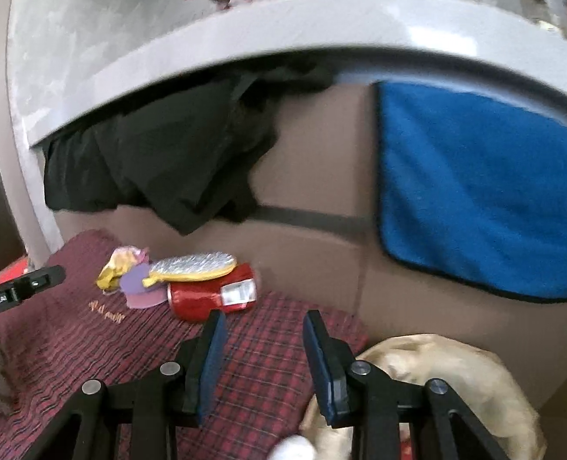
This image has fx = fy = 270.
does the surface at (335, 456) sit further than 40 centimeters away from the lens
No.
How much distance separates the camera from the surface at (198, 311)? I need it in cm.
27.9 centimeters.
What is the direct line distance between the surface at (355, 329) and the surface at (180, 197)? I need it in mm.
256 millimeters.
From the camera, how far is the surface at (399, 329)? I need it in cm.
28.6 centimeters.
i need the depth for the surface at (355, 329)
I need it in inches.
11.7 inches.
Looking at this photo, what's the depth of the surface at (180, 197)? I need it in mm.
285 millimeters.
